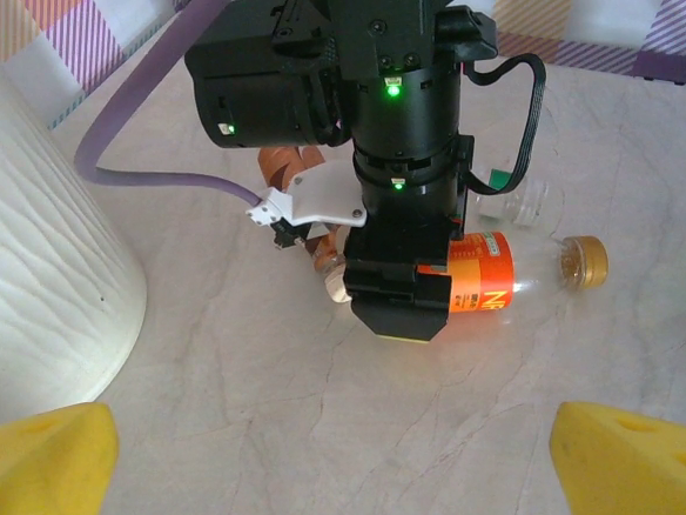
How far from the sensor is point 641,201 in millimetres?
410

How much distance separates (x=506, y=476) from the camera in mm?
302

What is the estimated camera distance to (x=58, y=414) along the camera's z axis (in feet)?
0.268

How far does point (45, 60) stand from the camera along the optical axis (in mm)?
557

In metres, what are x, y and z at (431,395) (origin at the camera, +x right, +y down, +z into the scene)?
(0.064, 0.100, 0.336)

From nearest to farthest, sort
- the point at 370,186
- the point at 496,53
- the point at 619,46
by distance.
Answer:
the point at 496,53
the point at 370,186
the point at 619,46

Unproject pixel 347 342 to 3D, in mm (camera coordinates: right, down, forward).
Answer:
(3, 67, 366)

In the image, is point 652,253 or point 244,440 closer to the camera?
point 244,440

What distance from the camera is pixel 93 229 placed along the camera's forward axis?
33.0 cm

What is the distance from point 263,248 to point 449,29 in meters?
0.277

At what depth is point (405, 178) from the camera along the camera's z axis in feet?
0.772

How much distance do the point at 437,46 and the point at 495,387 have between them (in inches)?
9.48

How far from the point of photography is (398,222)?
0.264 metres

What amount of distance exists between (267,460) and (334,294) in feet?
0.428

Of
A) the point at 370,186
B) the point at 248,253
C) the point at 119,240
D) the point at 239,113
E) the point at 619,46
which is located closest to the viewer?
the point at 239,113

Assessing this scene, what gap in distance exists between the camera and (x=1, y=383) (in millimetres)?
292

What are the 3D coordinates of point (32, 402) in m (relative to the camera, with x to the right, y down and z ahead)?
(-0.223, 0.104, 0.322)

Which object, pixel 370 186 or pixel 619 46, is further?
pixel 619 46

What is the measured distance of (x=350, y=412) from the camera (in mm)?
335

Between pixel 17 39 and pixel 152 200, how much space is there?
27.2cm

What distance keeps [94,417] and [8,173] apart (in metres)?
0.229

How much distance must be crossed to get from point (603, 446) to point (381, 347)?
28.4 cm

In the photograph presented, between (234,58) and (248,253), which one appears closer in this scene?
(234,58)
